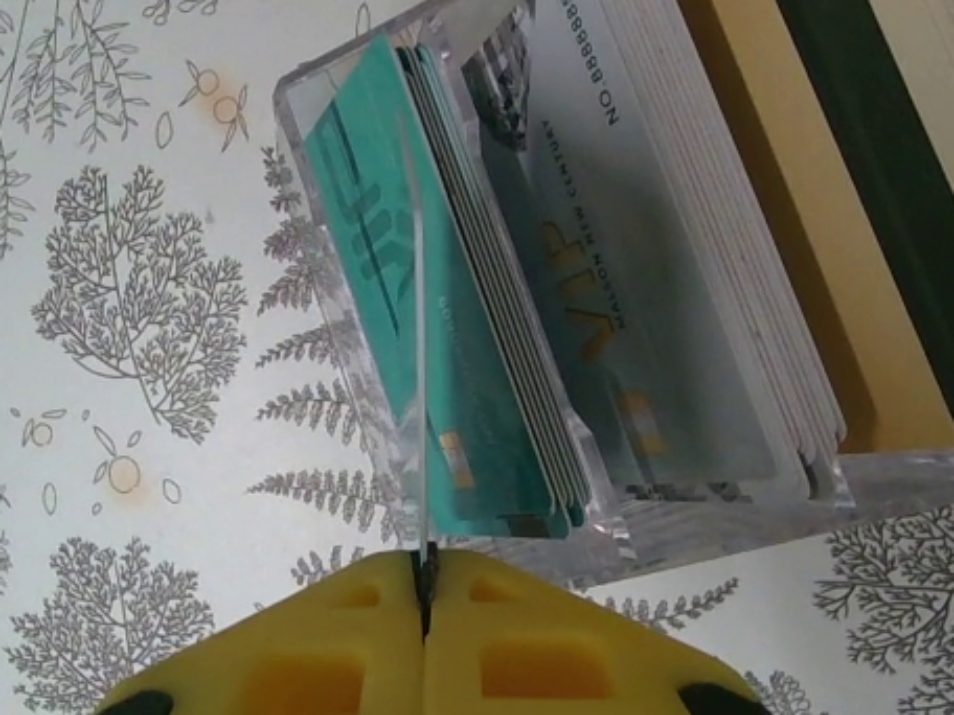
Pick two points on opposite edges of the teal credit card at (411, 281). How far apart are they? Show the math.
Actual size ~ 8.5 cm
Edges: (341, 90), (504, 534)
Size in the image = sqrt((504 - 341)**2 + (534 - 90)**2) = 473 px
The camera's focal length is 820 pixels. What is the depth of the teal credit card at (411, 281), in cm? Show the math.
Depth = focal length * actual size / size in the image = 820 * 8.5 / 473 = 14.7 cm
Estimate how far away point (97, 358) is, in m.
0.209
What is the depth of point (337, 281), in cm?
19.7
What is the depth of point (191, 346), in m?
0.204
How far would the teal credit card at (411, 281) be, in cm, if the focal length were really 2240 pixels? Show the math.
Depth = focal length * actual size / size in the image = 2240 * 8.5 / 473 = 40.3 cm
